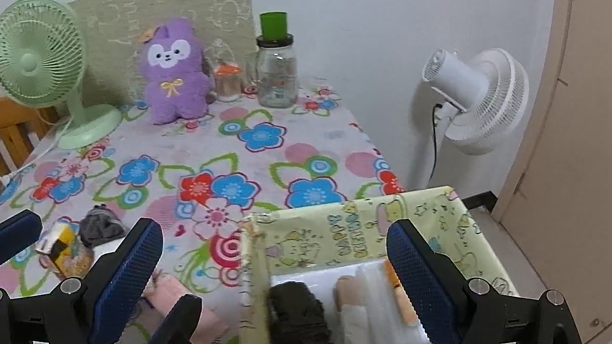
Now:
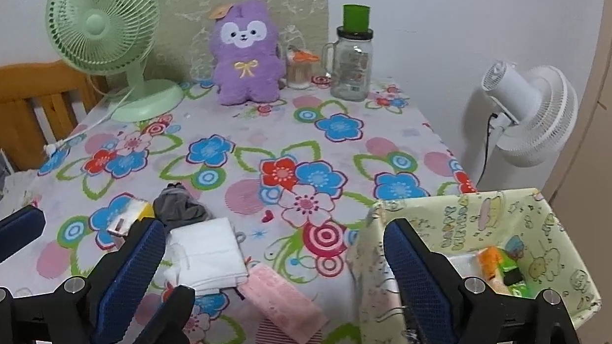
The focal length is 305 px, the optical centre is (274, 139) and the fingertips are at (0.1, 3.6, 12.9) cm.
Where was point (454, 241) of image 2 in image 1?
[353, 249]
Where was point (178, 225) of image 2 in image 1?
[99, 243]
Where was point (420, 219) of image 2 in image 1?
[302, 230]
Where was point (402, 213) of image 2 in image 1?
[278, 225]
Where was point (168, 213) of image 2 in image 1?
[90, 232]
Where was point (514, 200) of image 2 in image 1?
[419, 201]
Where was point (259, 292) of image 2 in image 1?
[164, 301]
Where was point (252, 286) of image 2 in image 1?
[159, 296]
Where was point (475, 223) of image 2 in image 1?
[374, 229]
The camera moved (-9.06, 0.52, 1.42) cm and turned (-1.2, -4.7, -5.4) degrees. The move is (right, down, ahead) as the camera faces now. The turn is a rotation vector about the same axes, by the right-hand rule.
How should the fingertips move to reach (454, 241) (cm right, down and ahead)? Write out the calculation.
Match in image 1: (353, 249)
Lens distortion: too large to triangulate
Estimated depth ≈ 25.2 cm
Right of the camera ≈ 17.9 cm
Down from the camera ≈ 10.2 cm
From the fingertips = (right, down, depth) − fingertips = (17.9, 10.2, 25.2) − (0.1, 3.6, 12.9) = (17.8, 6.6, 12.3) cm
Between the fingers? no
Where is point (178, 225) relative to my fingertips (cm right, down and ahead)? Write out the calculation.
Match in image 1: (99, 243)
Lens distortion: too large to triangulate
Estimated depth ≈ 31.9 cm
Right of the camera ≈ -10.6 cm
Down from the camera ≈ 9.6 cm
From the fingertips = (right, down, depth) − fingertips = (-10.6, 9.6, 31.9) − (0.1, 3.6, 12.9) = (-10.7, 6.0, 19.0) cm
Between the fingers? no
